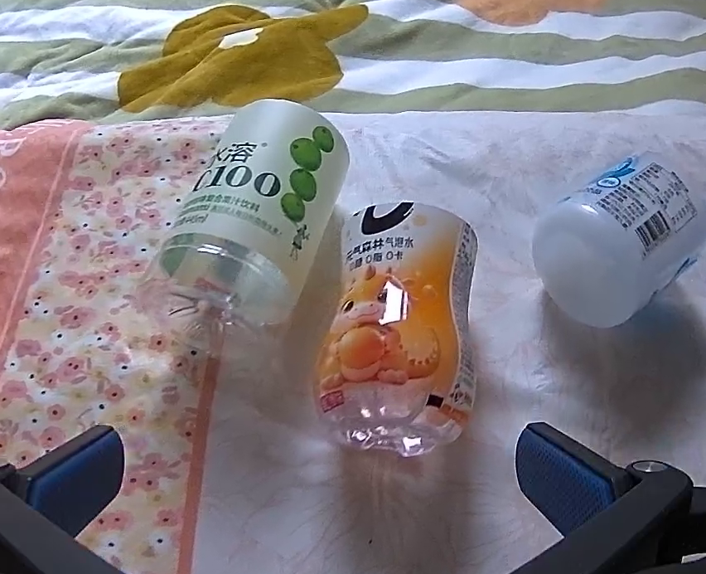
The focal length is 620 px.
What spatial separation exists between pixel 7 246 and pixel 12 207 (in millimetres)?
28

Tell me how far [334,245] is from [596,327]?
0.423ft

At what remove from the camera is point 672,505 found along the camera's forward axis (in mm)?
82

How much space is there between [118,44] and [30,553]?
782mm

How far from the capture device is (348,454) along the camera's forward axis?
0.806 ft

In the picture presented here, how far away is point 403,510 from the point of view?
233 mm

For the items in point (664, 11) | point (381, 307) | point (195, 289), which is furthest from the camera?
point (664, 11)

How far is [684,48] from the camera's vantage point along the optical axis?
643 mm

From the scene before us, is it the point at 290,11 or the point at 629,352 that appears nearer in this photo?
the point at 629,352

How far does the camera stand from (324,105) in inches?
24.06

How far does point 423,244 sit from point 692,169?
218 millimetres

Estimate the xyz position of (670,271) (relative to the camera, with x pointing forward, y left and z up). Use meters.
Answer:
(0.247, -0.140, 0.007)

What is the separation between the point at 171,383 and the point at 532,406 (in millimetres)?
158

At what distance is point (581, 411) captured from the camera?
25.5 centimetres

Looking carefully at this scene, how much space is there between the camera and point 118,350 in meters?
0.267

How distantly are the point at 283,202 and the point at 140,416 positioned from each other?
111mm

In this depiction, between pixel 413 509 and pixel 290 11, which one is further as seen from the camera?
pixel 290 11

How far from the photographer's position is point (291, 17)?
69.9 centimetres

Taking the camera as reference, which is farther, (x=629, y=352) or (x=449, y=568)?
(x=629, y=352)

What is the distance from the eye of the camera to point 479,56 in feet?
2.183

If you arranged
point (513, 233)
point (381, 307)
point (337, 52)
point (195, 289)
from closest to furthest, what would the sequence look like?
point (381, 307), point (195, 289), point (513, 233), point (337, 52)

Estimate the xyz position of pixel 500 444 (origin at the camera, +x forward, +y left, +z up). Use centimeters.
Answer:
(24.8, -6.2, -6.5)

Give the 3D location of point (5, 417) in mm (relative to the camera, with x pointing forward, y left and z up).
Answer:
(249, 160, -61)
